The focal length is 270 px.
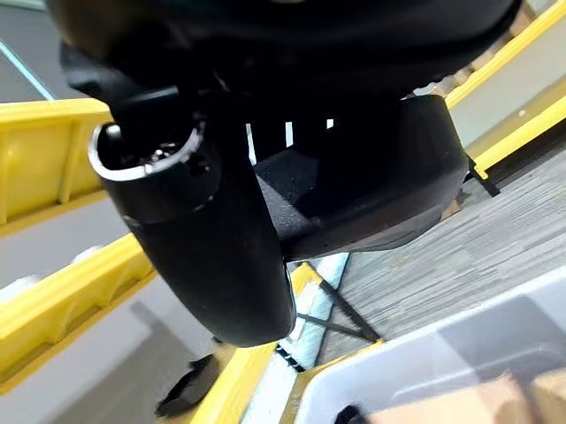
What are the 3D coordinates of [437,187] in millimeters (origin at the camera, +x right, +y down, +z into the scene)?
(46, -10, 79)

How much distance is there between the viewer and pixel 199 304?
7.7 cm

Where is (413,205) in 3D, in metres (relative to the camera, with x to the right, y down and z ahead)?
(0.039, -0.004, 0.079)

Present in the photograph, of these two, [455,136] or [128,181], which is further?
[455,136]

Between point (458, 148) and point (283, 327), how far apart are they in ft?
0.27

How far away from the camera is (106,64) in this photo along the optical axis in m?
0.05

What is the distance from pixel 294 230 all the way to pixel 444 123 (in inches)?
2.29

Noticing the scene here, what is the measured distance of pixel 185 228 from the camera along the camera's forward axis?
0.201 ft

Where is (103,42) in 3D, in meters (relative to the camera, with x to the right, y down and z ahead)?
(-0.029, -0.029, 0.044)

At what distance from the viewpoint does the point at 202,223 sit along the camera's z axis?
2.42 inches

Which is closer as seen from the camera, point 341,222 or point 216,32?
point 216,32

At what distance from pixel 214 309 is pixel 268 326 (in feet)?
0.06

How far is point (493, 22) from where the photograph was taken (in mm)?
46

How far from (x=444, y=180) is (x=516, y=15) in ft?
0.13

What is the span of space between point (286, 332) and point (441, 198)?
67 mm

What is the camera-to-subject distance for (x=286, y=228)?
0.259 ft

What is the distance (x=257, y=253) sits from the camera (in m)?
0.07

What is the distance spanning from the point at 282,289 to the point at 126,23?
0.07 metres

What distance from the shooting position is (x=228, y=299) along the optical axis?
0.08m

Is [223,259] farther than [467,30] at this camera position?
Yes

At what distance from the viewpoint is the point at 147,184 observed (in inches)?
2.11
